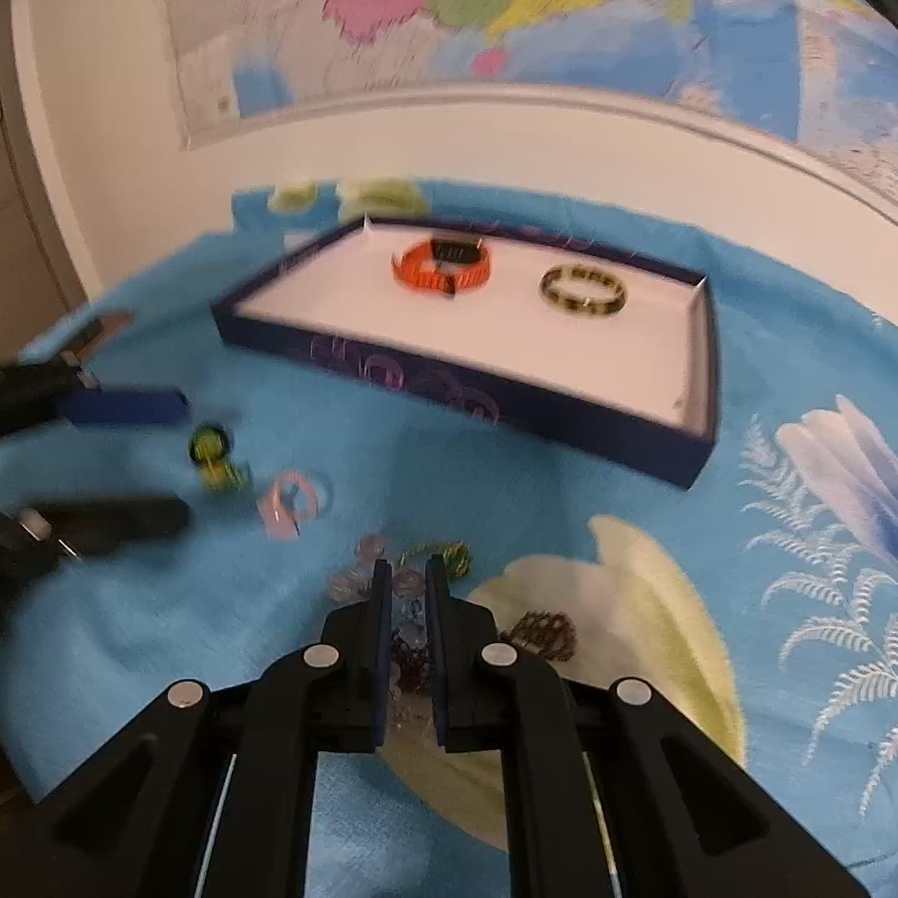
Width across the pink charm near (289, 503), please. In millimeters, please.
31 mm
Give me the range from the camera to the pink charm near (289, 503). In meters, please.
0.182 m
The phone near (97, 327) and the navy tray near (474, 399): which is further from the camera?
The phone
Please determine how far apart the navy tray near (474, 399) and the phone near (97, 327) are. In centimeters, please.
37.6 cm
